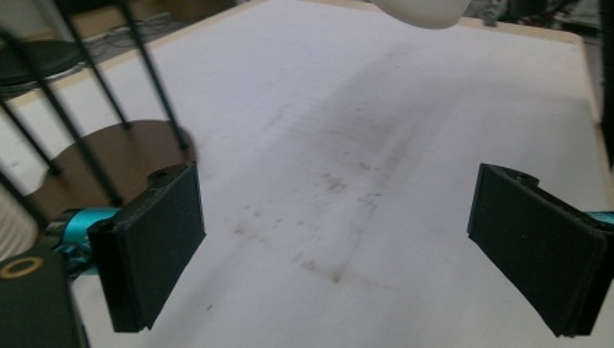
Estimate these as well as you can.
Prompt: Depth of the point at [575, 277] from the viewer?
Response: ~6.3 cm

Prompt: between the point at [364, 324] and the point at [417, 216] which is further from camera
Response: the point at [417, 216]

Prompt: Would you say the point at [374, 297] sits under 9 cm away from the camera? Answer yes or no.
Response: no

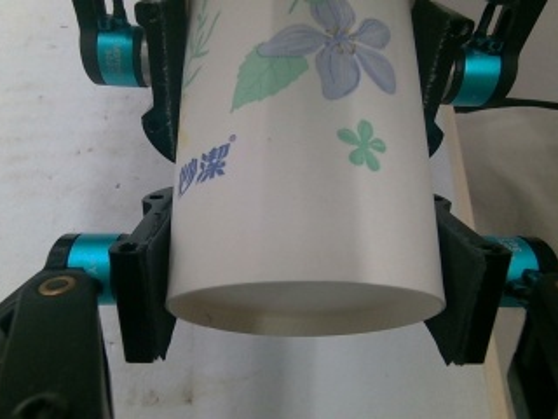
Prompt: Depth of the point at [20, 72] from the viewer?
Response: ~21.5 cm

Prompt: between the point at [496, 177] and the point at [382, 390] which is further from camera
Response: the point at [496, 177]

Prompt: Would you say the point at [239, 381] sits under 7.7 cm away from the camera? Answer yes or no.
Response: no

